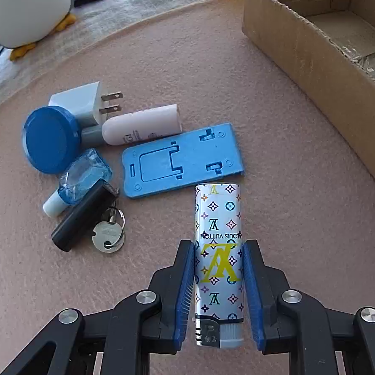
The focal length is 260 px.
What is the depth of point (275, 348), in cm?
6.7
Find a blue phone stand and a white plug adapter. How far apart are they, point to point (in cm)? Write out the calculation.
Blue phone stand: at (181, 160), depth: about 16.2 cm
White plug adapter: at (84, 102), depth: about 16.3 cm
Offset across the image: about 8.4 cm
Depth offset = 16.3 - 16.2 = 0.1 cm
Straight-line distance = sqrt(offset across the image^2 + depth offset^2) = sqrt(8.4^2 + 0.1^2) = 8.4 cm
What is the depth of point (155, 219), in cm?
15.4
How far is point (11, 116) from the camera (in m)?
0.193
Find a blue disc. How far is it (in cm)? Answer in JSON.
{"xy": [51, 138], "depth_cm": 15.0}
